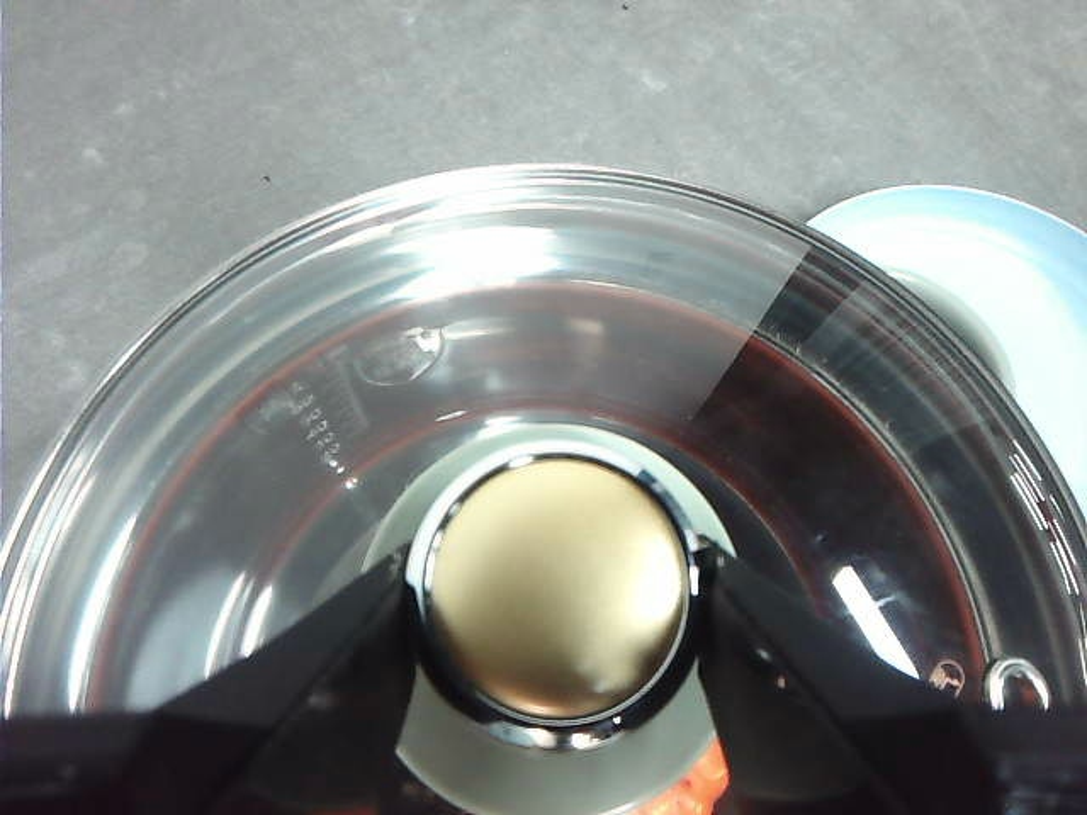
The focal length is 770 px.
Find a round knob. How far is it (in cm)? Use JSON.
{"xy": [561, 564], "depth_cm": 10.8}
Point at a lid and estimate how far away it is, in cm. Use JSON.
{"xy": [444, 330], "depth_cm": 20.7}
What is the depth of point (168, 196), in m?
0.385
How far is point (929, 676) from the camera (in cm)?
18.5
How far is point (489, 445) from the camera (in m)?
0.130
